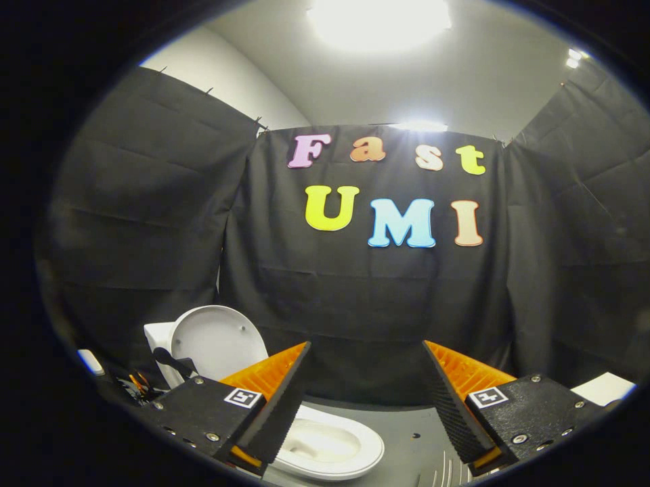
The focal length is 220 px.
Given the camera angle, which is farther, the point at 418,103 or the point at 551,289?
the point at 418,103

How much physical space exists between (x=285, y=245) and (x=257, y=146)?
99.7 cm

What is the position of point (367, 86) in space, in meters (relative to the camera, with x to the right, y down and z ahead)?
(0.383, -2.331, 2.122)

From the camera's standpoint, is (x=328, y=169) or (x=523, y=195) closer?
(x=523, y=195)

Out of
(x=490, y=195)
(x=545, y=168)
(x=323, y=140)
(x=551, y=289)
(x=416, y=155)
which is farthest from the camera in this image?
(x=323, y=140)

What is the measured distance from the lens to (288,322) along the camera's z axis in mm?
1125

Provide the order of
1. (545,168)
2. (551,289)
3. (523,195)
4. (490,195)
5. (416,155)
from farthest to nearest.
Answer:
(416,155), (490,195), (523,195), (545,168), (551,289)

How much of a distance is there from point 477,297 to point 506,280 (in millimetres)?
184

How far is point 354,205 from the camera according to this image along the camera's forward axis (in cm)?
124.6

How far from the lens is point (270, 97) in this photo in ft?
7.032

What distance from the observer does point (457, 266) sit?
3.155ft

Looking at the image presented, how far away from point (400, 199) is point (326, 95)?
8.191 feet

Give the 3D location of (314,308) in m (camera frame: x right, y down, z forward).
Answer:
(-0.065, 0.380, 1.109)

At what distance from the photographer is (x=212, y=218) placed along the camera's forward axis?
127.0cm

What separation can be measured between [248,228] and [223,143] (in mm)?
802

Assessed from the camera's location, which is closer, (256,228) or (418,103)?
(256,228)

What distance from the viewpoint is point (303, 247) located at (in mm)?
1233

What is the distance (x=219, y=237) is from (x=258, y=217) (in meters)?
0.294

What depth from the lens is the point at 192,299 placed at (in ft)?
3.476

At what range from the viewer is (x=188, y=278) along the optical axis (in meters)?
1.075

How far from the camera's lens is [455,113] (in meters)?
2.113

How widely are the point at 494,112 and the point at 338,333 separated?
333.8 cm

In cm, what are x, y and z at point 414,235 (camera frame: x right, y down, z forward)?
(46.1, -5.0, 108.2)
